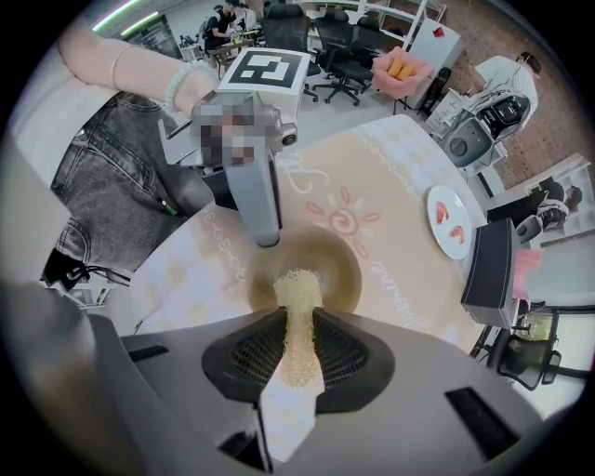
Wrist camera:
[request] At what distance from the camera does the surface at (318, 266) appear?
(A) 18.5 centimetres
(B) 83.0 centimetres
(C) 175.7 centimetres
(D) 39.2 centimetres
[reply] (A) 18.5 centimetres
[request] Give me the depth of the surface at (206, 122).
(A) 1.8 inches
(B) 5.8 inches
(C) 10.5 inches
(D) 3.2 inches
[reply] (D) 3.2 inches
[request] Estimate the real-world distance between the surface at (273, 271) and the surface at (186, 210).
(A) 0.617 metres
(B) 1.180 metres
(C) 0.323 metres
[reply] (C) 0.323 metres
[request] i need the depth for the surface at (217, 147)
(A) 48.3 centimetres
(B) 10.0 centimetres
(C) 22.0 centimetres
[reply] (B) 10.0 centimetres
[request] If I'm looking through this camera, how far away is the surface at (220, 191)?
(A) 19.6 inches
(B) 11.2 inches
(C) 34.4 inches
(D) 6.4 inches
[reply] (D) 6.4 inches
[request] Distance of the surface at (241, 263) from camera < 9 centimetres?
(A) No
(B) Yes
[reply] (A) No
